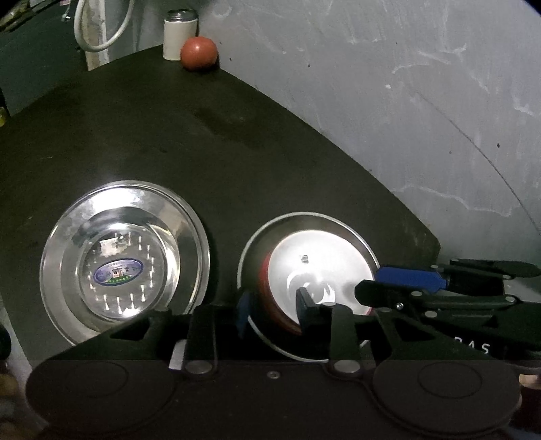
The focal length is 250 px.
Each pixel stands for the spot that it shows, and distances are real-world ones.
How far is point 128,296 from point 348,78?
36.2cm

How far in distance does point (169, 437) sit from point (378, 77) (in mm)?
360

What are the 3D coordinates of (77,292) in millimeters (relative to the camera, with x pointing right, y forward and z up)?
(-177, 173, -56)

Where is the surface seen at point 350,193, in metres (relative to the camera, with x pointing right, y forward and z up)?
(0.102, 0.323, 0.050)

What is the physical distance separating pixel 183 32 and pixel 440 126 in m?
0.468

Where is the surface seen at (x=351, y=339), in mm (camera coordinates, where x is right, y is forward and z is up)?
(25, 73, -35)

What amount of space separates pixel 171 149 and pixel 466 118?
0.365 metres

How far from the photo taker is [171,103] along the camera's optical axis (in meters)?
0.332

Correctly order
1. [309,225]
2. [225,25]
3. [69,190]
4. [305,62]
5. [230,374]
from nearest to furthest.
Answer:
[230,374]
[309,225]
[69,190]
[305,62]
[225,25]

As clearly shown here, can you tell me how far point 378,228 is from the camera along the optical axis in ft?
1.006

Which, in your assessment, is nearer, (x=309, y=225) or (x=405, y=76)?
(x=309, y=225)

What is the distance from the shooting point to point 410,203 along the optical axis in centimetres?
33.9

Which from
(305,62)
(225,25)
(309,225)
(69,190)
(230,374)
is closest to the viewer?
(230,374)

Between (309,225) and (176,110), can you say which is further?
(176,110)

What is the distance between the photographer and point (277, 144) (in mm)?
335

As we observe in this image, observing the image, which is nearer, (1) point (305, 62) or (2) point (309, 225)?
(2) point (309, 225)

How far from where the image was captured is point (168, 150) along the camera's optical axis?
28.7 cm

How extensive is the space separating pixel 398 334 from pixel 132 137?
35.3 centimetres

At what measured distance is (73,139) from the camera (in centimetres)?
26.0

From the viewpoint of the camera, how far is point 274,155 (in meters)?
0.322

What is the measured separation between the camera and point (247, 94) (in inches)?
15.04

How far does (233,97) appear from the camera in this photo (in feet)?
1.212
